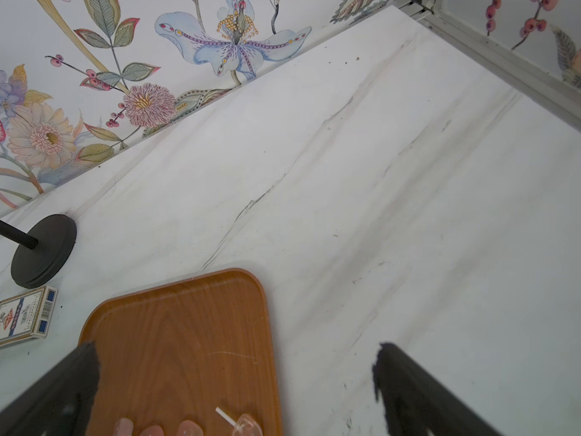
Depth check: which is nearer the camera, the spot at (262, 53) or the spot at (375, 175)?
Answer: the spot at (375, 175)
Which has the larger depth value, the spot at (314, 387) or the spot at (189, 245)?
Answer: the spot at (189, 245)
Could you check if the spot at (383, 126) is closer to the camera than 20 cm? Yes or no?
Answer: no
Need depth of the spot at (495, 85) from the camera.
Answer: 34 cm
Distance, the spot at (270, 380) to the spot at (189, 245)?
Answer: 17 cm
